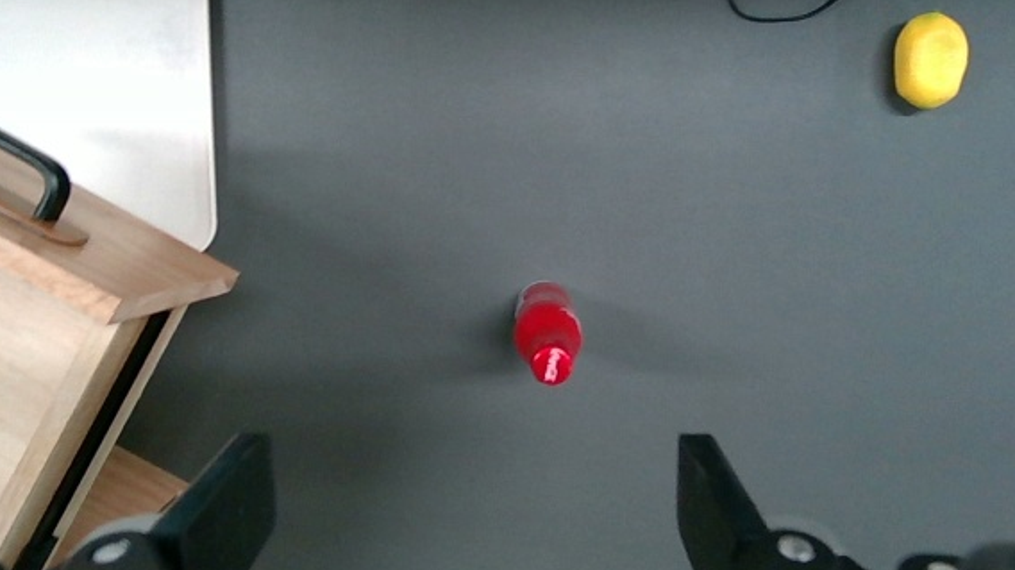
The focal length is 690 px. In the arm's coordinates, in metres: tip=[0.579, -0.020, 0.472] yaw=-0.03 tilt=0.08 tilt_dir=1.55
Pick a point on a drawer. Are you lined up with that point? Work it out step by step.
Drawer: at (18, 338)
Going straight down, the gripper lands at: (505, 246)
Error right in the picture: about -0.307 m
Error up in the picture: about -0.033 m
Picture right, in the arm's axes = (cos(yaw), sin(yaw)) = (cos(-0.03), sin(-0.03)) = (1.000, -0.030)
Picture up, in the arm's axes = (-sin(yaw), cos(yaw)) = (0.030, 1.000)
Move = error right * picture right + error up * picture up = -0.307 * (1.000, -0.030) + (-0.033) * (0.030, 1.000) = (-0.308, -0.024) m
New position = tip + move = (0.579, -0.020) + (-0.308, -0.024) = (0.271, -0.044) m
Length of the move = sqrt((-0.308)^2 + (-0.024)^2) = 0.309 m
Lined up (within 0.02 m)? 0.309 >= 0.02, so no
